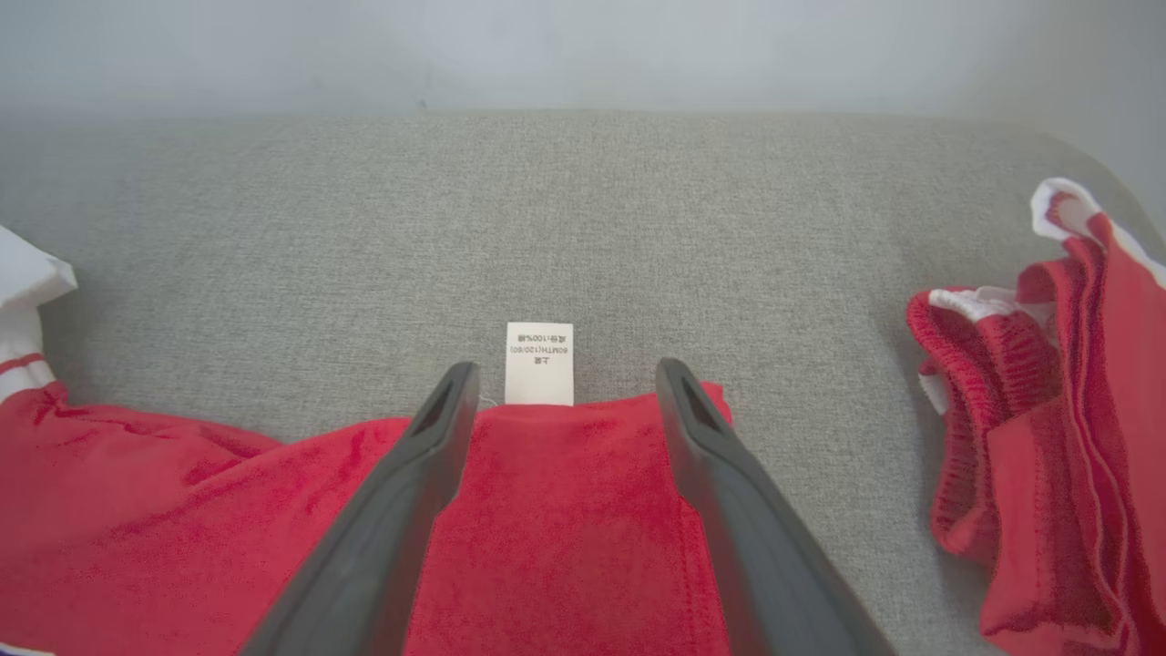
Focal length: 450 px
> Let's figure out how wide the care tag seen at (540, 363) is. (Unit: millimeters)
The care tag seen at (540, 363): about 27 mm.
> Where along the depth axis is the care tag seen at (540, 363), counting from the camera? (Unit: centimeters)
Roughly 17.5 cm.
